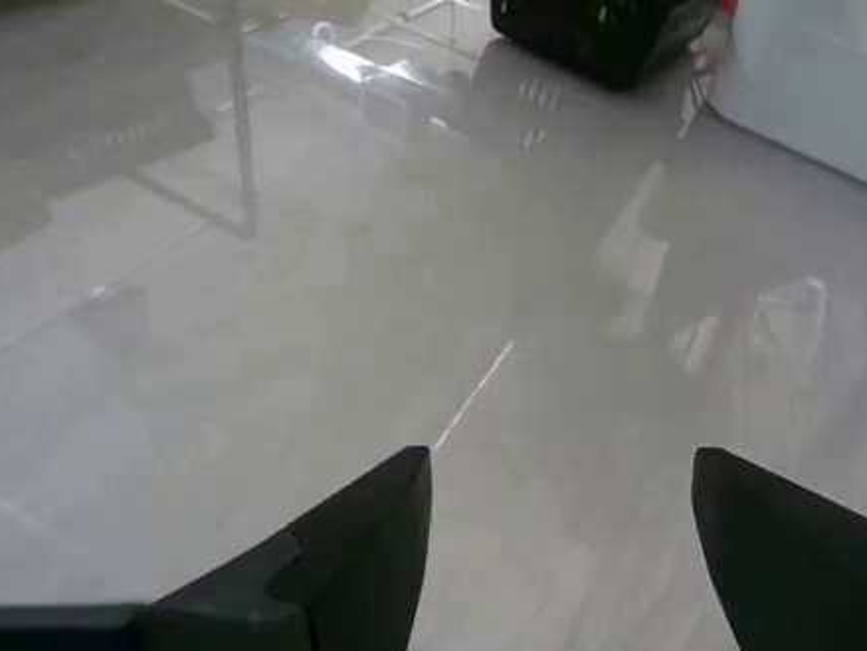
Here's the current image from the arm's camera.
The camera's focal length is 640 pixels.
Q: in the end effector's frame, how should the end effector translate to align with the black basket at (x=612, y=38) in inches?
Approximately 1.7 inches to the right and 3.9 inches up.

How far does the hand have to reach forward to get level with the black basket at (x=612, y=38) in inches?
Estimated 10.3 inches.

